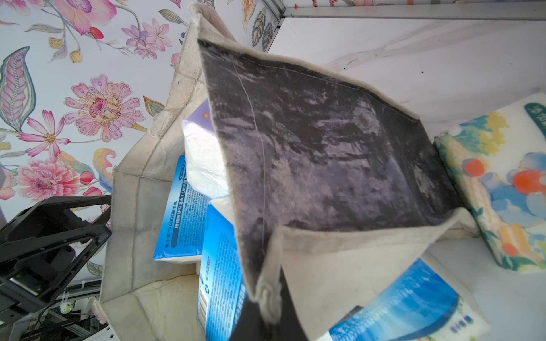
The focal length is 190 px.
Of the spot at pixel column 266, row 27 and the spot at pixel column 158, row 30, which sits deeper in the scene?
1) the spot at pixel column 158, row 30
2) the spot at pixel column 266, row 27
Answer:
2) the spot at pixel column 266, row 27
From the spot at pixel column 160, row 167, how far is the spot at pixel column 228, row 72?
1) 439 mm
2) 210 mm
Answer:
2) 210 mm
I want to know how far the spot at pixel column 41, row 144 is from the camera.
1) 259 mm
2) 431 mm
Answer:
2) 431 mm
From the camera's viewpoint, is the spot at pixel column 160, row 167 closer in than the spot at pixel column 398, row 143?
1) Yes
2) No
Answer:
2) No
I need the actual distance from the spot at pixel column 266, row 27 to the spot at pixel column 158, row 30, not the on-screen one.
1) 314 mm
2) 490 mm
3) 1197 mm
4) 766 mm
Answer:
1) 314 mm
Of the spot at pixel column 228, row 72 and the spot at pixel column 172, row 215, which is a longer way from the camera?
1) the spot at pixel column 228, row 72
2) the spot at pixel column 172, row 215
Answer:
2) the spot at pixel column 172, row 215
